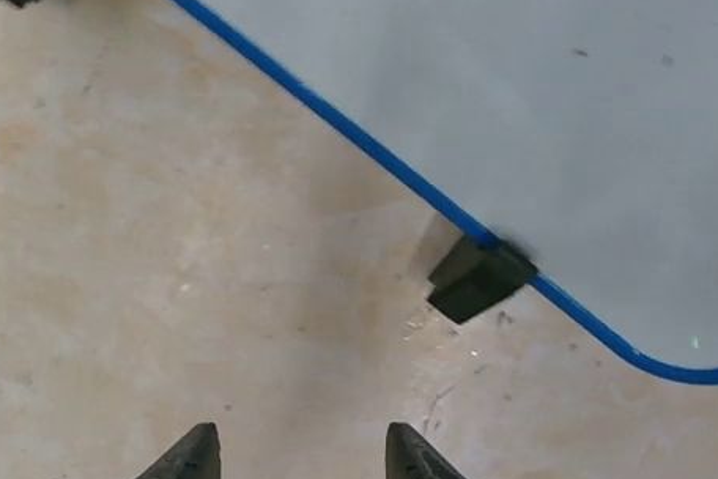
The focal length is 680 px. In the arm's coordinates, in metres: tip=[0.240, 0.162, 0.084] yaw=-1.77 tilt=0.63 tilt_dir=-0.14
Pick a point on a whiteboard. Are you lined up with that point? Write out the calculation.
Whiteboard: at (699, 122)
Going straight down, the gripper lands at: (319, 351)
Offset right in the picture ≈ 0.110 m
Offset up in the picture ≈ 0.071 m
Picture right, in the arm's axes = (cos(yaw), sin(yaw)) = (cos(-1.77), sin(-1.77)) = (-0.198, -0.980)
Picture up, in the arm's axes = (-sin(yaw), cos(yaw)) = (0.980, -0.198)
Move = offset right · picture right + offset up · picture up = 0.110 · (-0.198, -0.980) + 0.071 · (0.980, -0.198) = (0.048, -0.122) m
Target = tip + move = (0.240, 0.162) + (0.048, -0.122) = (0.288, 0.040) m
Distance to move = √(0.048² + (-0.122)²) = 0.131 m
Lined up (within 0.02 m)? 0.131 ≥ 0.02, so no
